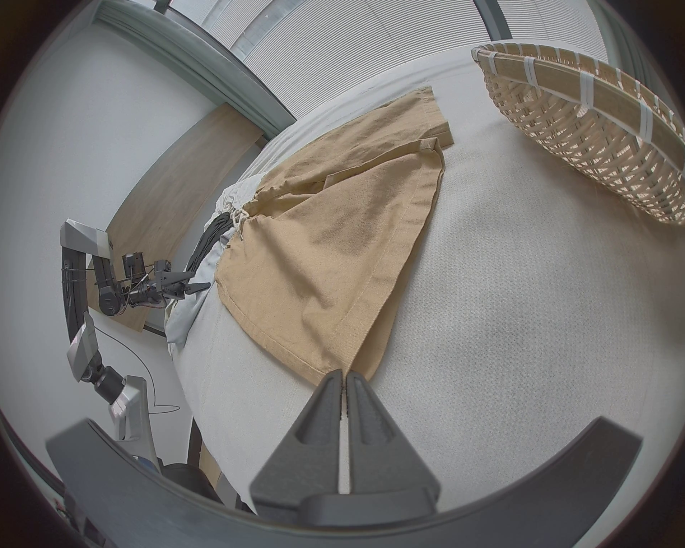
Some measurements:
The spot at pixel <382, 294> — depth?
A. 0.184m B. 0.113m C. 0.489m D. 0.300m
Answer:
B
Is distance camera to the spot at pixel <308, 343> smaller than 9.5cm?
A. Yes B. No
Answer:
B
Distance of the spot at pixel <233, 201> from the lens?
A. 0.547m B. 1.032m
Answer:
A
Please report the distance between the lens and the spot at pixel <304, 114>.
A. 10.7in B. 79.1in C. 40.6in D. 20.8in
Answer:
C
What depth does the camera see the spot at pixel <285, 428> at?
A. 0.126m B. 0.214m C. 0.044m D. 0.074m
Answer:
A
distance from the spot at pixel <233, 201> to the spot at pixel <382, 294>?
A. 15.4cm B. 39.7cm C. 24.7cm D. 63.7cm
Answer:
D
